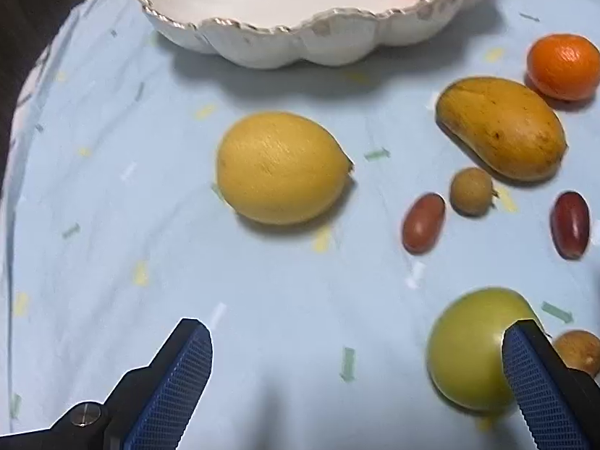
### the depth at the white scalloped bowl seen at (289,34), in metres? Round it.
0.22 metres

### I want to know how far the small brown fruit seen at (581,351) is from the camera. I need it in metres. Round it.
0.15 metres

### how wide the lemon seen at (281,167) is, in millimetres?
61 millimetres

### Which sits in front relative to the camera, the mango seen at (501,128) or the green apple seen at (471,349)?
the green apple

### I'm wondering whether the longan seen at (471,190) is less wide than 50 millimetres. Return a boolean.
true

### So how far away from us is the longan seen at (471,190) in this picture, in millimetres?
206 millimetres

